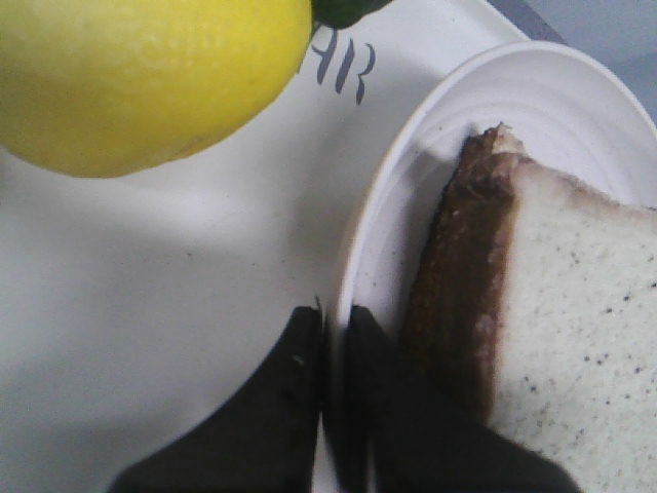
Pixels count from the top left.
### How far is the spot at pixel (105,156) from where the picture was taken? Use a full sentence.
Looking through the camera, the spot at pixel (105,156) is about 11.0 cm away.

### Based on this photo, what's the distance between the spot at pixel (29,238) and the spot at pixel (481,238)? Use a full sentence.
Between the spot at pixel (29,238) and the spot at pixel (481,238), the distance is 11.4 cm.

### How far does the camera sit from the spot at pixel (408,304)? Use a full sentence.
The distance between the camera and the spot at pixel (408,304) comes out to 15.2 cm.

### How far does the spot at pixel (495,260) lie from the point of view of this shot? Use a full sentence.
The range from the camera to the spot at pixel (495,260) is 12.1 cm.

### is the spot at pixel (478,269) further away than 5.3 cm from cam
yes

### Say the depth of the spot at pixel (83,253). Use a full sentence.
In camera coordinates, the spot at pixel (83,253) has a depth of 13.5 cm.

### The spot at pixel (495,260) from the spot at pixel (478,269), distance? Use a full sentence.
Taking depth into account, the spot at pixel (495,260) and the spot at pixel (478,269) are 0.5 cm apart.

